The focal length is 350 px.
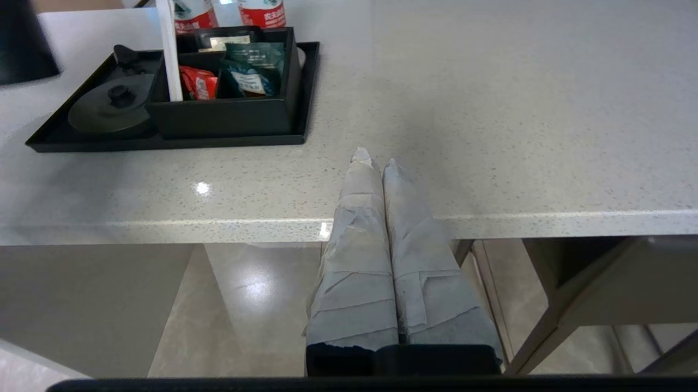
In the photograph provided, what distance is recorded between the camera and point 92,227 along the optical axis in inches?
14.34

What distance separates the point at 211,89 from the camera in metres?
0.42

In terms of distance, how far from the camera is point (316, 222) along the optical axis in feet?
1.17

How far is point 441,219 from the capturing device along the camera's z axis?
1.151 feet

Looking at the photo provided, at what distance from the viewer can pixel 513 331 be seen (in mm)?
1078
